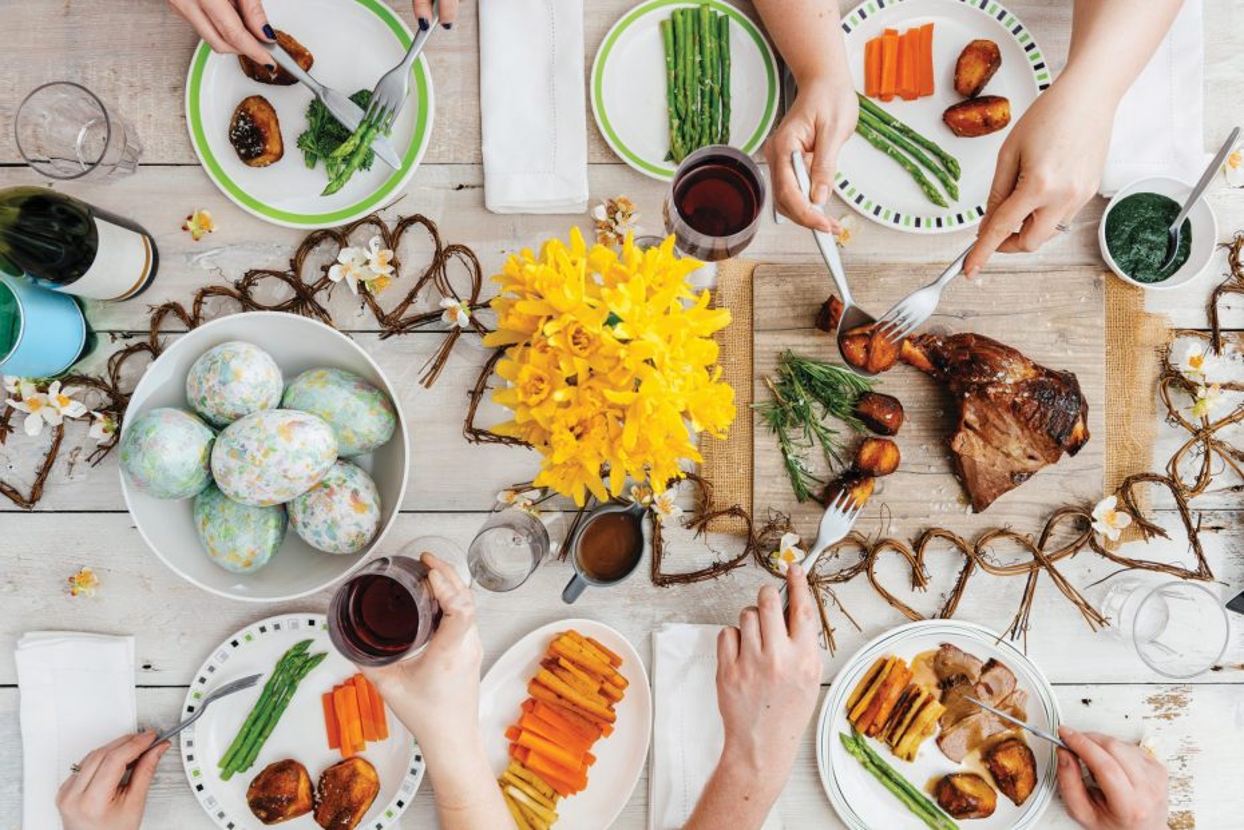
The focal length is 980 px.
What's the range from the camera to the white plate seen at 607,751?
~104.6 cm
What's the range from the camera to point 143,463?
~88.6 cm
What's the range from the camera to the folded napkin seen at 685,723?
~105.7 cm
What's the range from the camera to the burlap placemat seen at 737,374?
~105.4 cm
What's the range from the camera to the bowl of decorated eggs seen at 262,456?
~87.1 cm
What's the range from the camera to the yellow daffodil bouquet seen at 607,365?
~71.3 cm
